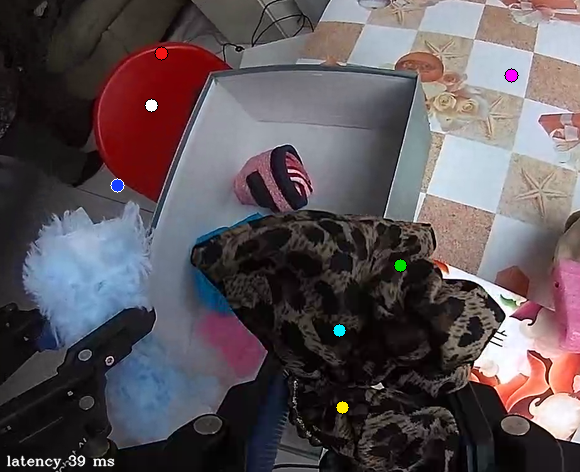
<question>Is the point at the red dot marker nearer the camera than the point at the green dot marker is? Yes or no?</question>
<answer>No.</answer>
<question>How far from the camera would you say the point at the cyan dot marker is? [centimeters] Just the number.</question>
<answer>8.5</answer>
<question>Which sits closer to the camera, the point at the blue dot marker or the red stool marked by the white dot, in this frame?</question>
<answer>red stool marked by the white dot</answer>
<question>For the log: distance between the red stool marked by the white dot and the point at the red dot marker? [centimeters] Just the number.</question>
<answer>10.8</answer>
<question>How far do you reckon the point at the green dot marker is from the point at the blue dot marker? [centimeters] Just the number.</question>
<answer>151.7</answer>
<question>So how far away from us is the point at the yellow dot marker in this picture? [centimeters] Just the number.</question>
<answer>8.6</answer>
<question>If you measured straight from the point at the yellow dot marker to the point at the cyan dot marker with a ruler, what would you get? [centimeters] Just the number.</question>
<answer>2.0</answer>
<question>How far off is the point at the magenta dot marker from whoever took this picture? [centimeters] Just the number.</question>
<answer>32.0</answer>
